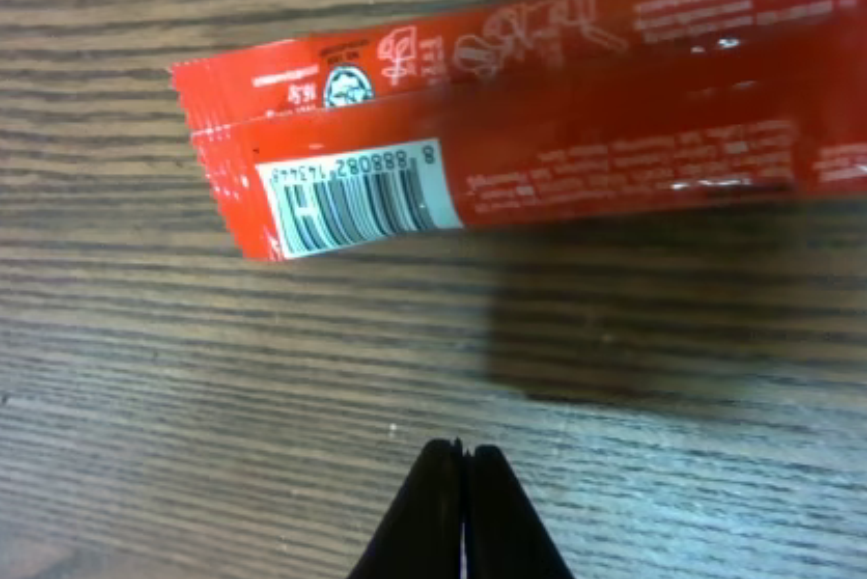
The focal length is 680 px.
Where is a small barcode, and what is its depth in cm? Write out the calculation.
Pixel: (357, 198)
Endpoints: (351, 152), (368, 242)
Span in the image = sqrt((368 - 351)^2 + (242 - 152)^2) = 92 px
Real span: about 1.4 cm
Distance from the camera = focal length * real span / span in the image = 680 * 1.4 / 92 = 10.3 cm
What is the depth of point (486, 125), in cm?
9.0
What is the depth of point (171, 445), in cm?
14.1
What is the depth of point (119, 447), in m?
0.15
